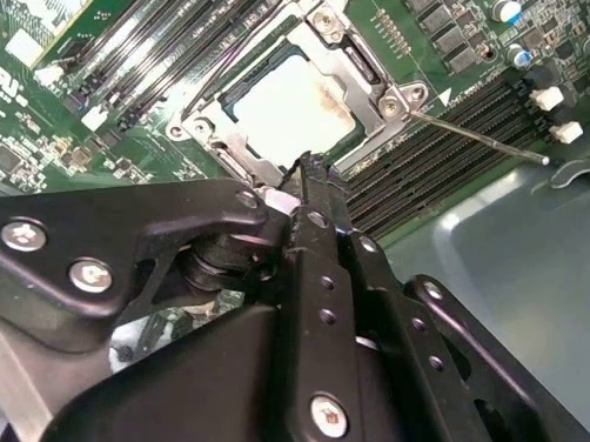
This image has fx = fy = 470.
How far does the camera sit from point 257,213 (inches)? 4.3 inches.
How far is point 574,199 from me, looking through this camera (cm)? I'd estimate 20.0 centimeters.
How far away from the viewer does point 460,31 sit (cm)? Point 460,31 sits about 18.4 centimeters away.
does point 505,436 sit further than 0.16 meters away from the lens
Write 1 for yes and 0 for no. 0
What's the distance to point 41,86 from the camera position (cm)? 19.9 centimeters.
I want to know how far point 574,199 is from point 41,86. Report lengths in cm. Just about 23.5 centimeters.
